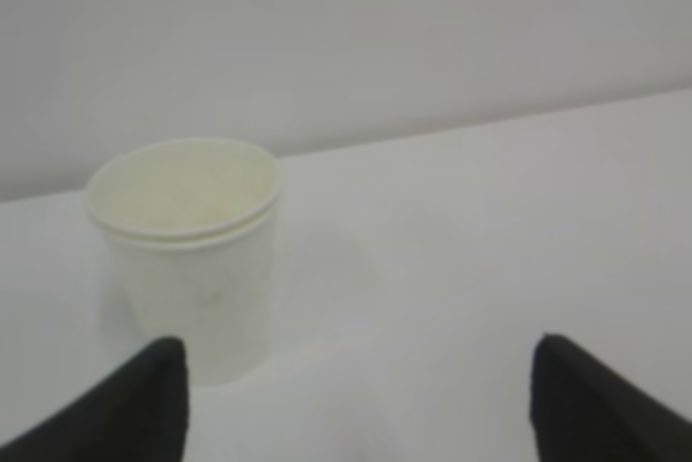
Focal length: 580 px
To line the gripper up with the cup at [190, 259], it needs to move 58 mm left.
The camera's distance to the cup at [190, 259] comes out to 201 mm.
